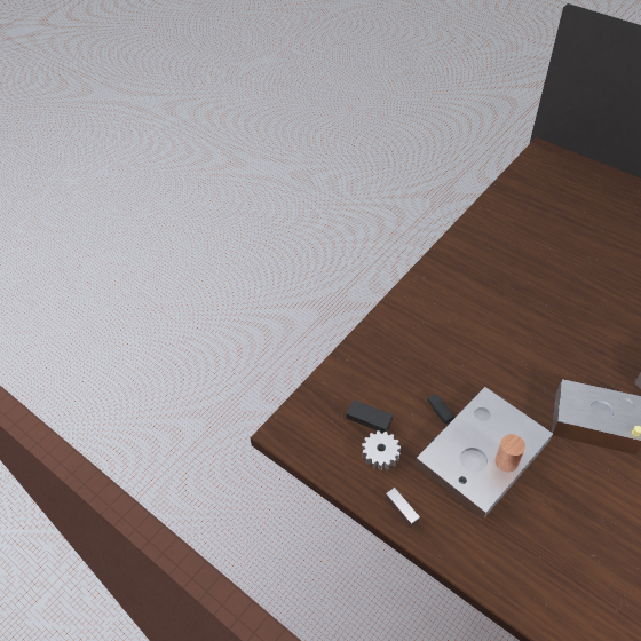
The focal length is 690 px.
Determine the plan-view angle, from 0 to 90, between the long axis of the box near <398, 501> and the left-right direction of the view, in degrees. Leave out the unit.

54

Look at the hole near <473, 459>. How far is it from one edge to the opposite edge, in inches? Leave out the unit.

1.6

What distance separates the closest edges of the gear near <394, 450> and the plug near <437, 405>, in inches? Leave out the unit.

3.4

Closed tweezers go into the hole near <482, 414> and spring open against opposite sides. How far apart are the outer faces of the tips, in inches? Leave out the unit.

1.0

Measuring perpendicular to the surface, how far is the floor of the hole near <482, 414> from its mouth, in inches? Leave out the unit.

0.3

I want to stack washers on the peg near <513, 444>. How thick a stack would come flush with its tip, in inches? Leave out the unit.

2.1

